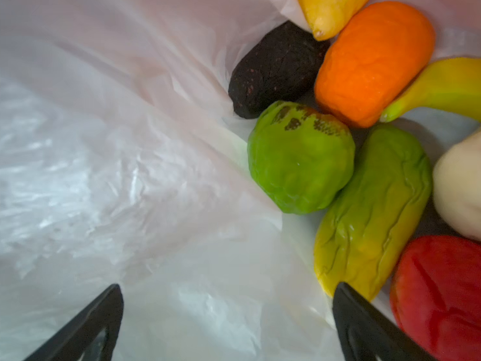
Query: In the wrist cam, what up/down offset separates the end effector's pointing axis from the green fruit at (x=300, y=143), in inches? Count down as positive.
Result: -1.6
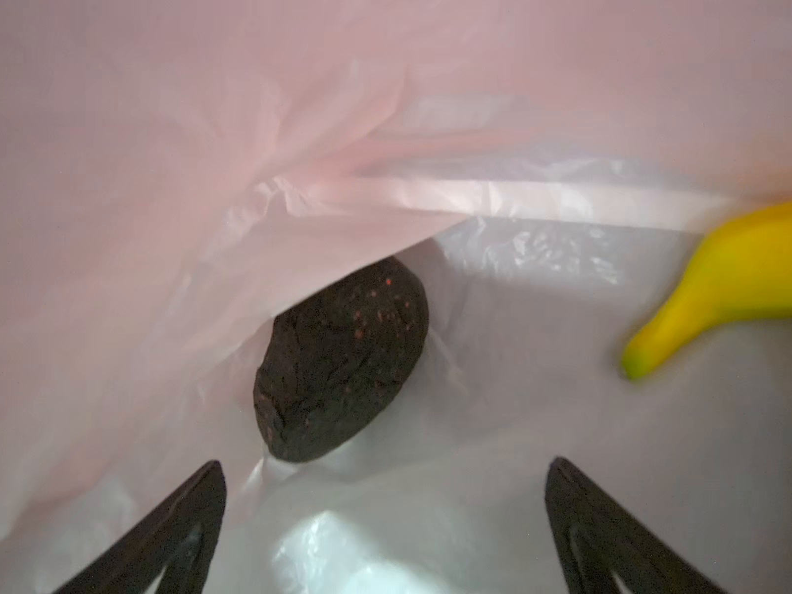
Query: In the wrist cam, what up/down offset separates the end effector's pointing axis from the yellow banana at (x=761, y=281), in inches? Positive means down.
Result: -1.8
